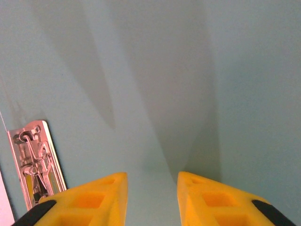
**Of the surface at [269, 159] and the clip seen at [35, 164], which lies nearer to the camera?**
It looks like the surface at [269, 159] is nearer.

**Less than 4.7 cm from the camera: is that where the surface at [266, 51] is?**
Nope.

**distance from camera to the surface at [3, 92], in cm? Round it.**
I'd say 14 cm.

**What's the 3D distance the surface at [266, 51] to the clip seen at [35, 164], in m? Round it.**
They're about 0.15 m apart.

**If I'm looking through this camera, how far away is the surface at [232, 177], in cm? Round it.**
Roughly 8 cm.

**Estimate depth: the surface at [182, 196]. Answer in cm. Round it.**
Maybe 8 cm.

